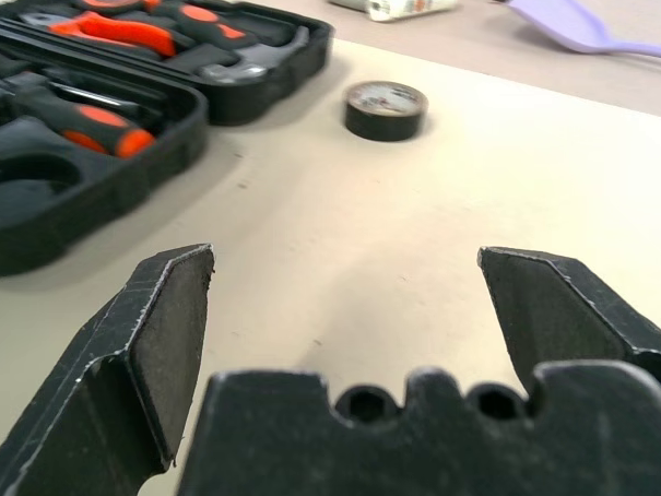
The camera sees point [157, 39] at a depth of 29.8 cm.
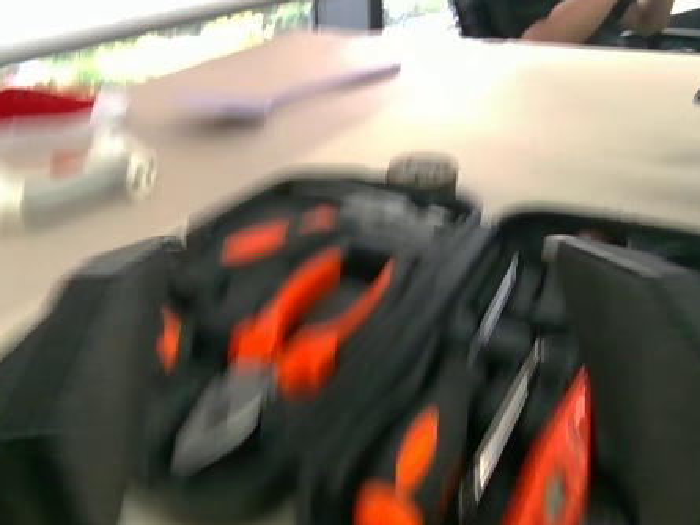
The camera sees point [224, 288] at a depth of 29.3 cm.
